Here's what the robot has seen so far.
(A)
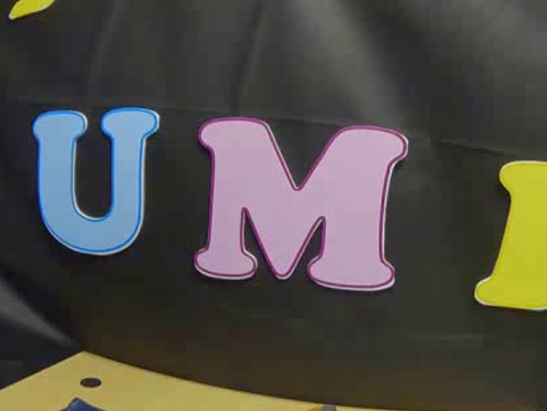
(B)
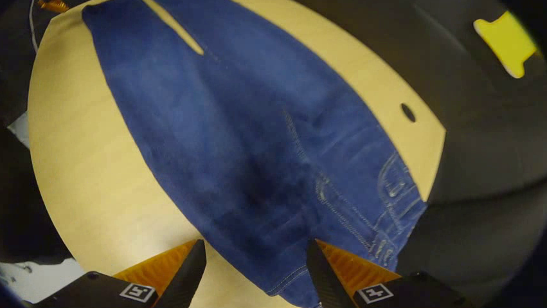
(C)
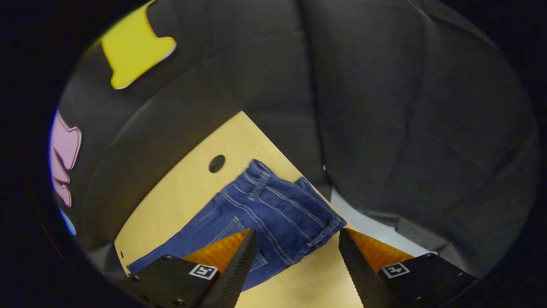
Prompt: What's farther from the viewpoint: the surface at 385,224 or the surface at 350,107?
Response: The surface at 385,224 is farther.

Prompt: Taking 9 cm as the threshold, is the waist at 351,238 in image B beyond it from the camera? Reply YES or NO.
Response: YES

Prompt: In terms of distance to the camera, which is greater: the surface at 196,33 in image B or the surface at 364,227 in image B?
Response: The more distant is the surface at 196,33 in image B.

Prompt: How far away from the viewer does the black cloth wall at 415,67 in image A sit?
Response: Approximately 69.7 cm.

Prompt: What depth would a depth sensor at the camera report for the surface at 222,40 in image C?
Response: Roughly 27.3 cm.

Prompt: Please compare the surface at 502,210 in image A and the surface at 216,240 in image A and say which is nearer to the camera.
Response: Should be the surface at 502,210 in image A.

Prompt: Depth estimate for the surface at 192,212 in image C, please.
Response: Approximately 32.9 cm.

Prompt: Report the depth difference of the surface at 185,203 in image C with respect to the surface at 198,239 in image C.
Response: 8.7 cm, approximately.

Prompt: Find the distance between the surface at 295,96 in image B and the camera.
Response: Around 29.5 cm.

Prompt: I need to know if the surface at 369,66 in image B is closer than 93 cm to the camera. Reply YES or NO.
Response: YES

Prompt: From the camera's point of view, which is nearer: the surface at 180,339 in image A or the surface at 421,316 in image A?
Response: That would be the surface at 421,316 in image A.

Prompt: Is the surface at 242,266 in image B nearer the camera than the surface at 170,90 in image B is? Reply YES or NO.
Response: YES

